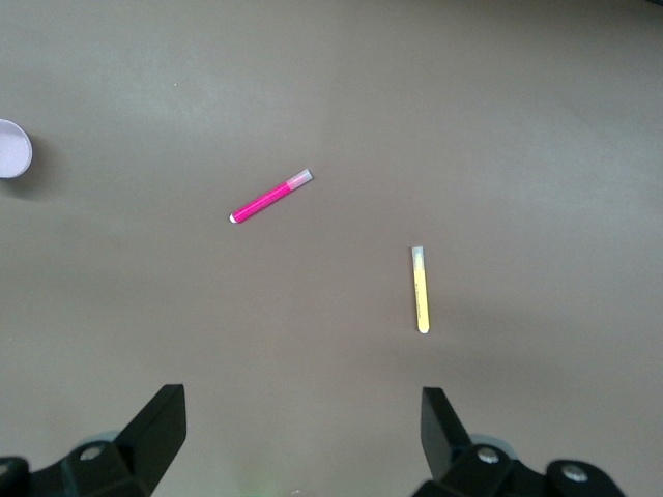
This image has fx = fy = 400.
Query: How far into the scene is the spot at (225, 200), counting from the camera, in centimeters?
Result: That's 58.5 centimeters.
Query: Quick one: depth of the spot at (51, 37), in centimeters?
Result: It's about 54.8 centimeters away.
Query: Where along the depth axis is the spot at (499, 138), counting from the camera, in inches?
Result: 22.4 inches or so.
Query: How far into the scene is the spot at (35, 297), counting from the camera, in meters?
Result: It's roughly 0.610 meters from the lens.
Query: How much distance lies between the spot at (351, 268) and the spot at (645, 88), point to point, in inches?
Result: Looks like 19.0 inches.
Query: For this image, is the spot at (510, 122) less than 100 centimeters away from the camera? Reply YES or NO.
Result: YES.
